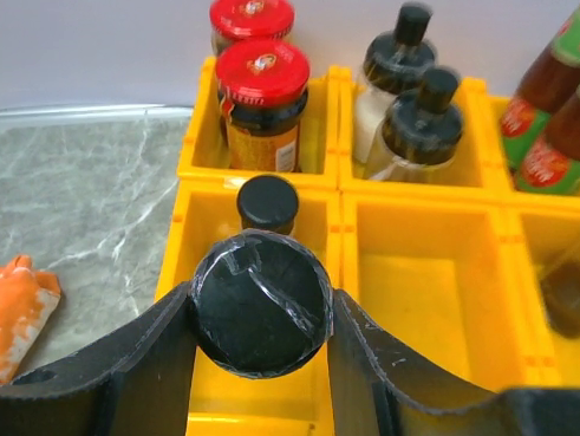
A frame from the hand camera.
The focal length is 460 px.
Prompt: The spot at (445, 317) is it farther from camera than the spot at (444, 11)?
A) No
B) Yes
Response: A

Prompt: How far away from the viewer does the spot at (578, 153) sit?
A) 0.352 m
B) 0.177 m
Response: A

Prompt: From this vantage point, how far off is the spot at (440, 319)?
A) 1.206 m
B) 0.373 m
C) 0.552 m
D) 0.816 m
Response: B

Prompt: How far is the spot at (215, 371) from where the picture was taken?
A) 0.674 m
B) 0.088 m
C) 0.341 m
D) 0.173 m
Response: C

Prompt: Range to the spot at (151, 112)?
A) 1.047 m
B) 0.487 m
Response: B

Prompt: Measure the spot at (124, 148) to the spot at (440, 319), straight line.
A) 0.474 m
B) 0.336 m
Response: B

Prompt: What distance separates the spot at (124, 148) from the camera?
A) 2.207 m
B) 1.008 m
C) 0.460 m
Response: C

